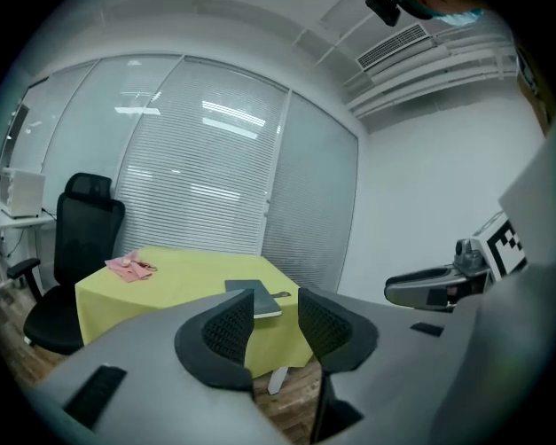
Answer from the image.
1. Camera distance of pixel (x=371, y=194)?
138.2cm
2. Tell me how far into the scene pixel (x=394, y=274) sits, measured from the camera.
102.4cm
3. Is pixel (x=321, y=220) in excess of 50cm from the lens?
Yes
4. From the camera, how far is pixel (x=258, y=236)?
97.0cm
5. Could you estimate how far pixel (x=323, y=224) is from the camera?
126.4cm
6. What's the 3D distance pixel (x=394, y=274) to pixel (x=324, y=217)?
91.8cm
